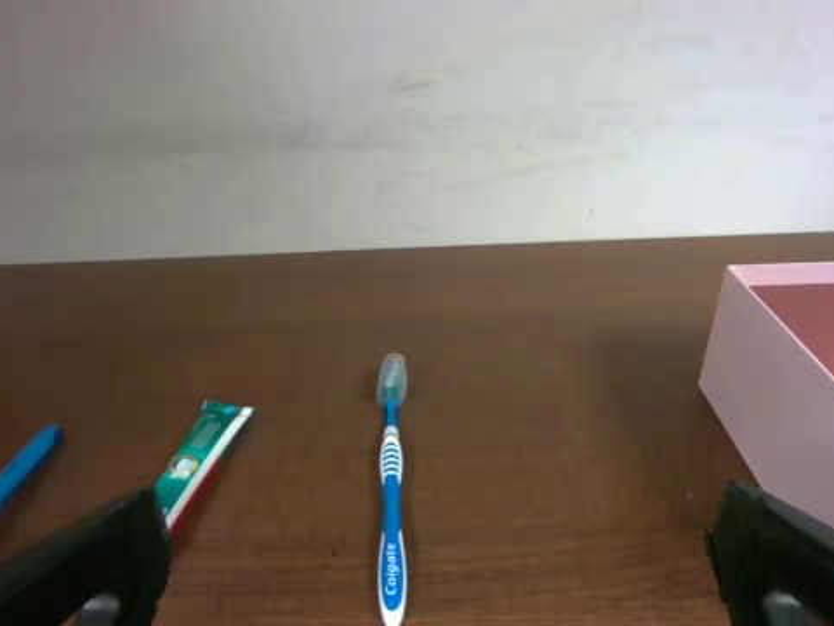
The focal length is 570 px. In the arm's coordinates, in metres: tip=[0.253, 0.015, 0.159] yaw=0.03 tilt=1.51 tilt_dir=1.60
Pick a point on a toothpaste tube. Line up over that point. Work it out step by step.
Toothpaste tube: pixel (221, 419)
Where the gripper would land: below the picture
Gap right in the picture: about -0.151 m
Gap up in the picture: about 0.221 m
Picture right, in the arm's axes = (cos(yaw), sin(yaw)) = (cos(0.03), sin(0.03)) = (1.000, 0.030)
Picture up, in the arm's axes = (-sin(yaw), cos(yaw)) = (-0.030, 1.000)
Move = gap right * picture right + gap up * picture up = -0.151 * (1.000, 0.030) + 0.221 * (-0.030, 1.000) = (-0.158, 0.216) m
Goal = tip + move = (0.253, 0.015) + (-0.158, 0.216) = (0.095, 0.231) m
Distance to move = sqrt((-0.158)^2 + 0.216^2) = 0.268 m
Already lined up (within 0.02 m)? 0.268 >= 0.02, so no
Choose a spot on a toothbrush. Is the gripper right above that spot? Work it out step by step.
Toothbrush: pixel (391, 379)
Where the gripper would land: below the picture
Gap right in the picture: about -0.041 m
Gap up in the picture: about 0.248 m
Picture right, in the arm's axes = (cos(yaw), sin(yaw)) = (cos(0.03), sin(0.03)) = (1.000, 0.030)
Picture up, in the arm's axes = (-sin(yaw), cos(yaw)) = (-0.030, 1.000)
Move = gap right * picture right + gap up * picture up = -0.041 * (1.000, 0.030) + 0.248 * (-0.030, 1.000) = (-0.048, 0.247) m
Goal = tip + move = (0.253, 0.015) + (-0.048, 0.247) = (0.205, 0.262) m
Distance to move = sqrt((-0.048)^2 + 0.247^2) = 0.252 m
Lined up (within 0.02 m)? 0.252 >= 0.02, so no
